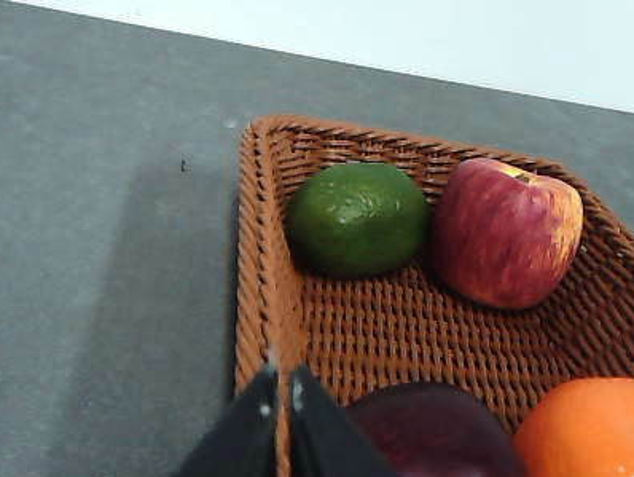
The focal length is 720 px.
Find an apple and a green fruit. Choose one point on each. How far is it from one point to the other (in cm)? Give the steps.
Apple: at (508, 224), depth ≈ 33.9 cm
Green fruit: at (359, 212), depth ≈ 34.3 cm
Offset across the image ≈ 7.0 cm
Depth offset = 34.3 - 33.9 = 0.4 cm
Straight-line distance = √(offset across the image² + depth offset²) = √(7.0² + 0.4²) = 7.0 cm
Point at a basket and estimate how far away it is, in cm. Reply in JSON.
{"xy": [617, 319], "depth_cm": 33.5}
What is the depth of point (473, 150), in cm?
42.2
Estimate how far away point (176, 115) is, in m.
0.54
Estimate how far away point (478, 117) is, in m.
0.67
